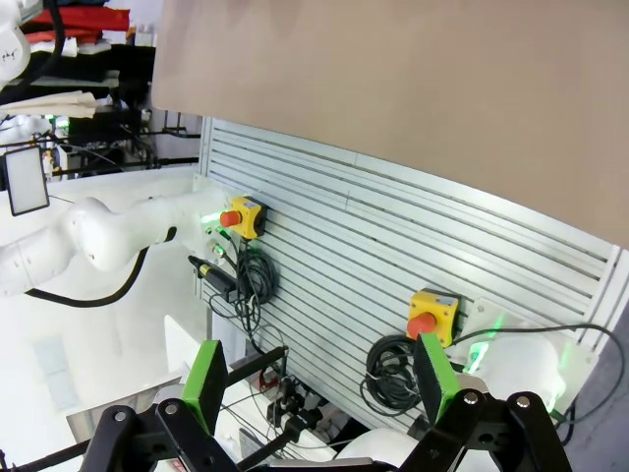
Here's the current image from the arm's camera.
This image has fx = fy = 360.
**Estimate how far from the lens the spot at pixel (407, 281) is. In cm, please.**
About 63.4 cm.

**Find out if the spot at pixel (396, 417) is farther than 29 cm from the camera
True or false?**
True.

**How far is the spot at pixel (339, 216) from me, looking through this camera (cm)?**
About 70.7 cm.

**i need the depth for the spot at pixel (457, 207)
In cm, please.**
About 54.5 cm.

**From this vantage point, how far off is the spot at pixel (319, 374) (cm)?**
About 83.7 cm.

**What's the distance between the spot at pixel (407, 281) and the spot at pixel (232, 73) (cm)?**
About 51.6 cm.

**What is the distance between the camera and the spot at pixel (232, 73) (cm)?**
About 62.5 cm.

